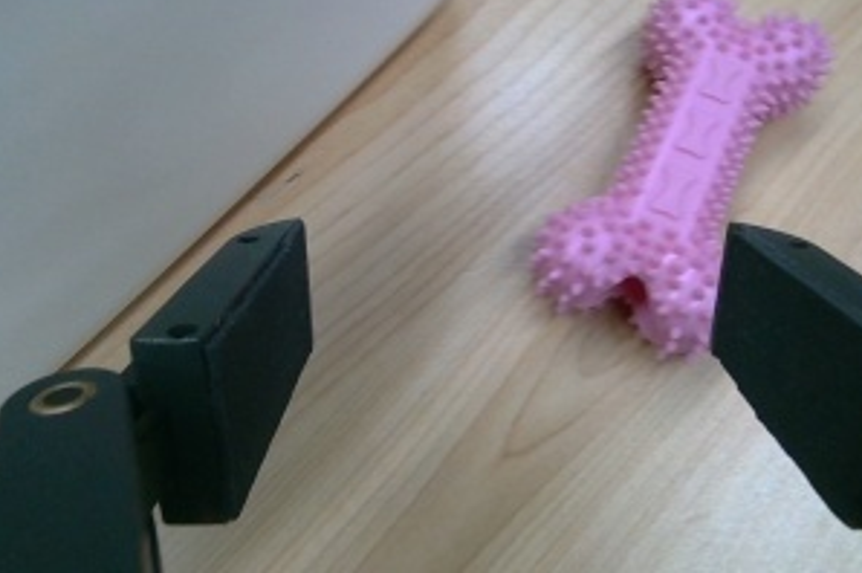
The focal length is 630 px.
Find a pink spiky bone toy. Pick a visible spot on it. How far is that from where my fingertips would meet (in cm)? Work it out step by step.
Where the fingertips would meet: pixel (508, 267), depth ~ 11.4 cm
Pink spiky bone toy: pixel (686, 169), depth ~ 17.2 cm
Forward = object depth - fingertip depth = 17.2 - 11.4 = 5.8 cm
Right of the fingertips ~ 5.4 cm
Down from the fingertips ~ -2.3 cm
Total distance = sqrt(forward**2 + right**2 + down**2) = sqrt(5.8**2 + 5.4**2 + (-2.3)**2) = 8.3 cm
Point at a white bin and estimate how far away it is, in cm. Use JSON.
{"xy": [102, 65], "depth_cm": 12.2}
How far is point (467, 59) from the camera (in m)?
0.222
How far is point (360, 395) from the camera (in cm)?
17.9
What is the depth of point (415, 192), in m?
0.203
